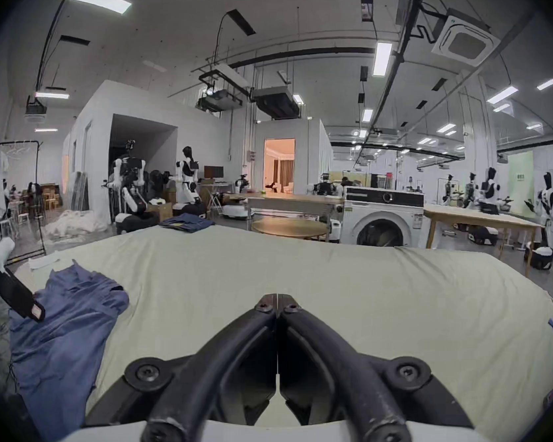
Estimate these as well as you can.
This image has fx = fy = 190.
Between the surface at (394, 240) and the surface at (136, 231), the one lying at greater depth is the surface at (394, 240).
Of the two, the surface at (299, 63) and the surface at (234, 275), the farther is the surface at (299, 63).
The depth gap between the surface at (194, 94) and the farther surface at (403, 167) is 6 feet.
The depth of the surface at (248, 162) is 20 feet.
